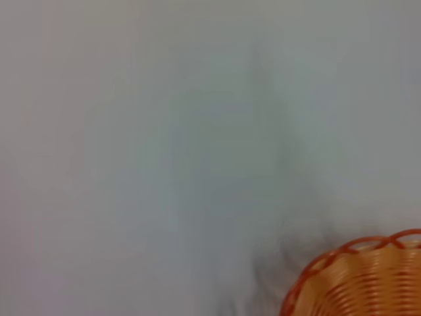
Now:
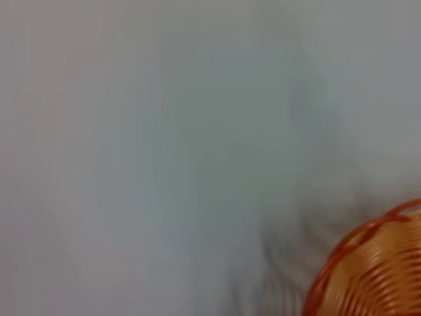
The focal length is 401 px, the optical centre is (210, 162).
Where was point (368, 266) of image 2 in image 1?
[331, 286]
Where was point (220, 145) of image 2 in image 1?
[223, 190]
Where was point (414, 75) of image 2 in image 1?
[370, 141]
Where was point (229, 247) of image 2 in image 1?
[227, 268]
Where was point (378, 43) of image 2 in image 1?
[344, 116]
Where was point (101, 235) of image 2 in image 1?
[130, 256]
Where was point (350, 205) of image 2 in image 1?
[320, 239]
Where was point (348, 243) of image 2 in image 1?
[313, 267]
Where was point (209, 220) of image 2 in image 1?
[213, 247]
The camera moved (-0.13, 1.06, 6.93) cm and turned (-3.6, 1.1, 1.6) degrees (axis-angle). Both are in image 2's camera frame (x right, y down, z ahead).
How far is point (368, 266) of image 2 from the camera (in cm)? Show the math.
Same point in image 1: (331, 286)
Lens distortion: small
With the camera's turn undone = (331, 286) rotated by (3.6, -1.1, -1.6) degrees = (324, 255)
Disparity in x = 324 - 368 = -44 px
Pixels from centre = 324 - 210 = 114 px
Depth = (focal length · move right - pixels from centre · move ahead) / disparity = (401 · (-0.13) - 114 · 6.93) / (-44) = (-52.13 - 790.02) / (-44) = -842.15 / (-44) = 19.1 cm
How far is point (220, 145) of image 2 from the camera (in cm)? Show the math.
Same point in image 1: (223, 190)
Lens distortion: small
With the camera's turn undone = (223, 190) rotated by (3.6, -1.1, -1.6) degrees = (216, 164)
Disparity in y = 164 - 145 = 19 px
Pixels from centre = 164 - 162 = 2 px
Depth = (focal length · move down - pixels from centre · move ahead) / disparity = (401 · 1.06 - 2 · 6.93) / 19 = (425.06 - 13.86) / 19 = 411.2 / 19 = 21.6 cm
